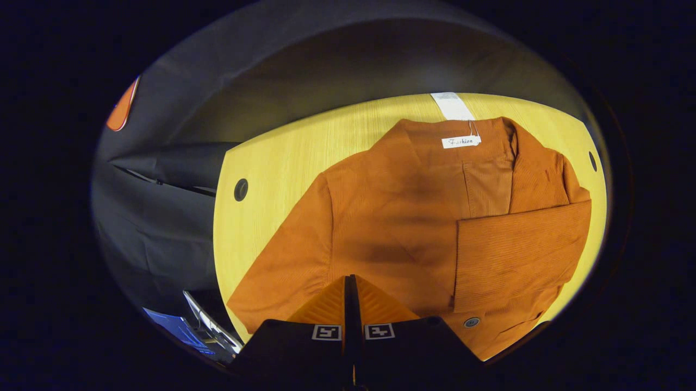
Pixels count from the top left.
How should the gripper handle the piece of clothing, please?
Pinch the fabric gently at an edge and move it slowly so it doesn't crease or snag.

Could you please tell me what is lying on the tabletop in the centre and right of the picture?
It is a rust-orange jacket-like garment with long sleeves.

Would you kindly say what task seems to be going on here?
It looks like a garment is being folded on a table.

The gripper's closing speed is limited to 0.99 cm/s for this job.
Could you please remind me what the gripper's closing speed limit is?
0.99 cm/s

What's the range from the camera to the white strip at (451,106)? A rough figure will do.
0.21 m.

